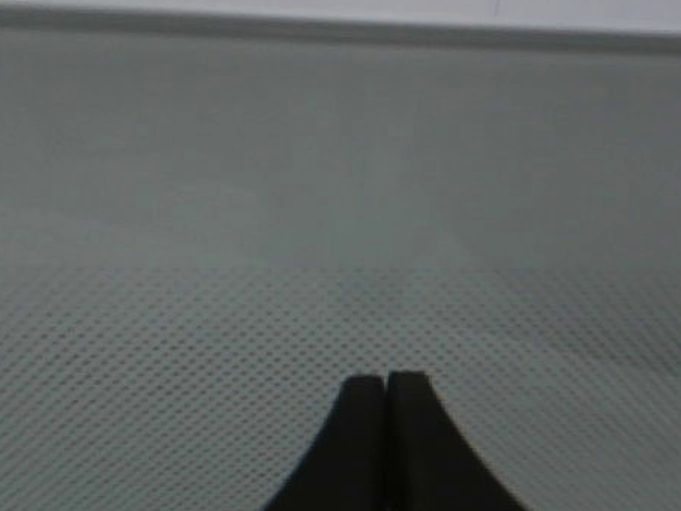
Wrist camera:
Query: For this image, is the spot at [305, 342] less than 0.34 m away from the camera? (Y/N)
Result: Y
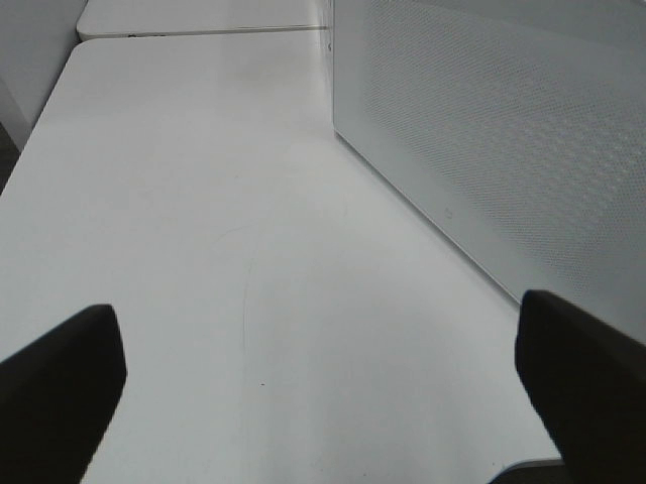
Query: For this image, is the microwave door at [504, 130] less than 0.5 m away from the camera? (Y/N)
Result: Y
